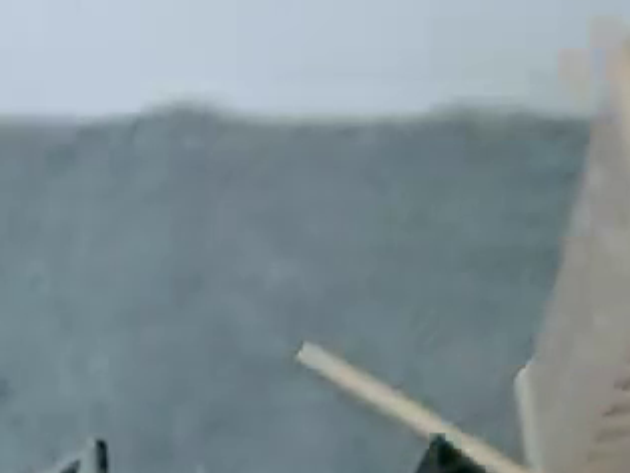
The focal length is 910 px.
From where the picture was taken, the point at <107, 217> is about 43 centimetres away.
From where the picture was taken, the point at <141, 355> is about 38 centimetres away.
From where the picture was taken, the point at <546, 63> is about 54 centimetres away.
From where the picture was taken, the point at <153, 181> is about 45 centimetres away.
